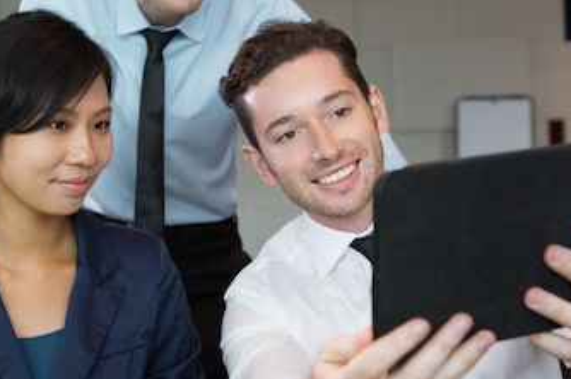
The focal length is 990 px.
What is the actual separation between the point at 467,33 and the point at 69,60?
8142 millimetres

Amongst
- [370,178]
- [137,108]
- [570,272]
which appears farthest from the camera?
[137,108]

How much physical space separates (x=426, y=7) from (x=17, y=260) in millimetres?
8129

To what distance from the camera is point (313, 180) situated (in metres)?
1.47

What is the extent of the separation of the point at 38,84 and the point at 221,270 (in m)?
0.77

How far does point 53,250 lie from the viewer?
166 centimetres

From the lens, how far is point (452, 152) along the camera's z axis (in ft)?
30.8

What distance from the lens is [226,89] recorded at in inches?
63.4

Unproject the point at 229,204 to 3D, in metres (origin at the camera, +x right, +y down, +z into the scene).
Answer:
(-0.13, 0.03, 2.32)

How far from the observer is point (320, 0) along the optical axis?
929cm

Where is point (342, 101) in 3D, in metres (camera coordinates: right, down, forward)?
(0.09, -0.13, 1.49)

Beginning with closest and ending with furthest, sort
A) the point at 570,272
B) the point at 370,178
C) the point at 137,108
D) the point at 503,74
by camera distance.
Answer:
the point at 570,272, the point at 370,178, the point at 137,108, the point at 503,74

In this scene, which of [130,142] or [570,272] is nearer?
[570,272]

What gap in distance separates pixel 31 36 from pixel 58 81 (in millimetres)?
94

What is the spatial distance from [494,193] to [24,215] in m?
0.98

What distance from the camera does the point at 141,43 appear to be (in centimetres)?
214

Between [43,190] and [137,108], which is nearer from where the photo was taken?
[43,190]

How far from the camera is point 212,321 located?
2225 millimetres

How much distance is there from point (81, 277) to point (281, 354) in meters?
0.44

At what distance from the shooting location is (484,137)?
9.21 meters

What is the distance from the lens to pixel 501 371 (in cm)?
142

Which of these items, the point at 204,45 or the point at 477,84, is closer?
the point at 204,45

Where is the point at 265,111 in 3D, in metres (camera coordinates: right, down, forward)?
(-0.03, -0.12, 1.51)
